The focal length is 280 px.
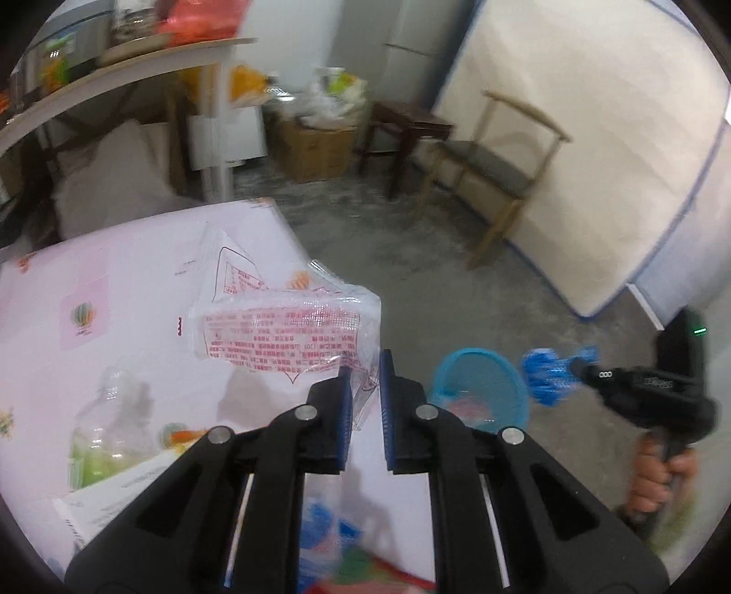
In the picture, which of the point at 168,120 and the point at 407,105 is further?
the point at 407,105

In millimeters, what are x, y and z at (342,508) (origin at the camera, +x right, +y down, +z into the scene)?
(-20, 180, 180)

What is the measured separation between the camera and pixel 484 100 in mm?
1184

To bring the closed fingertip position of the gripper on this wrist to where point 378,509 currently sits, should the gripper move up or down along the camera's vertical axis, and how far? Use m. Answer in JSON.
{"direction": "down", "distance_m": 0.150}

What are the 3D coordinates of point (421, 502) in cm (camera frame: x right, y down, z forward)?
(4.8, 18.8, 19.4)

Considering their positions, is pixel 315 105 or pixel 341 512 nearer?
pixel 341 512

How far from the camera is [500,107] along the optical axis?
3.687 ft

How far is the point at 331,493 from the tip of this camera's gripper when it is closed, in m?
0.147

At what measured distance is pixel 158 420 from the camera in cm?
18.2

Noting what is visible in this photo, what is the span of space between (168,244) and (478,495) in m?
0.407

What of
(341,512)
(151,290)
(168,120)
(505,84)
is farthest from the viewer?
(505,84)

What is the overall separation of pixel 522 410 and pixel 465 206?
1258 mm

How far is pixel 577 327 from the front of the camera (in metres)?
1.131

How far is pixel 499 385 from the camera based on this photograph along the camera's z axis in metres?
0.644

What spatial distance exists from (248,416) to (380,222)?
1112 millimetres

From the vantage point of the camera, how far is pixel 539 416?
2.554ft

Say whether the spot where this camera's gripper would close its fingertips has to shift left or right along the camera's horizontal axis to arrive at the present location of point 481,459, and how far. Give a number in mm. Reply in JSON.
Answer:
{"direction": "right", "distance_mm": 31}

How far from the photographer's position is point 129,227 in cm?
30.7

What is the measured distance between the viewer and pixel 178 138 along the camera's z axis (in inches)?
36.47

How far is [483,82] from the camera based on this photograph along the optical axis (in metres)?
1.134

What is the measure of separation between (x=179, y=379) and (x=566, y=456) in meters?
1.137

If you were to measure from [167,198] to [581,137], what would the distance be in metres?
1.848

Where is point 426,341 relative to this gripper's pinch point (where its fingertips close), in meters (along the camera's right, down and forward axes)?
(0.194, 0.127, 0.759)

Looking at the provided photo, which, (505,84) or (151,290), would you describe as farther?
(505,84)

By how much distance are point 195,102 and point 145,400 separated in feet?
4.802

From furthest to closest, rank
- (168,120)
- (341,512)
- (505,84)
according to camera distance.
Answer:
(505,84) → (168,120) → (341,512)

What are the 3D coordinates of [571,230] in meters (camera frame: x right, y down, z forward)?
(0.992, -0.294, 1.075)
